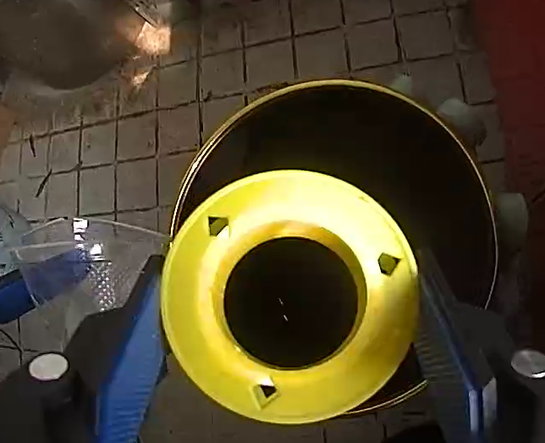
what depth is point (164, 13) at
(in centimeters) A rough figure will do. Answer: Roughly 99 centimeters.
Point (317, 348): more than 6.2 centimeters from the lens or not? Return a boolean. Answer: True
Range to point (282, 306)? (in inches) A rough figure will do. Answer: About 5 inches.
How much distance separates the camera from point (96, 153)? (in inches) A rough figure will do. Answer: Close to 41 inches.
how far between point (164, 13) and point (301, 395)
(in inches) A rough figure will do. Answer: I'd say 40 inches.
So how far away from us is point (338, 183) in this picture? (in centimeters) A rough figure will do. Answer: It's roughly 12 centimeters from the lens.
